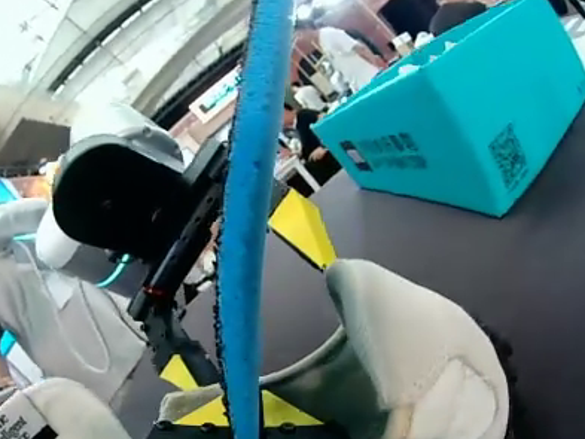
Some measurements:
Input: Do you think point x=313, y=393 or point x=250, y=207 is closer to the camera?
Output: Point x=250, y=207
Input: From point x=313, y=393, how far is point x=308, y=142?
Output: 274.5 cm
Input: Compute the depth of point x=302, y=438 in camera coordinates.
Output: 7.0 cm
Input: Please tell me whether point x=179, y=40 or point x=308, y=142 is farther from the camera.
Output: Point x=179, y=40
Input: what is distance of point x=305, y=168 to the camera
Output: 276.6 cm
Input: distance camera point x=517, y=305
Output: 15.6 cm
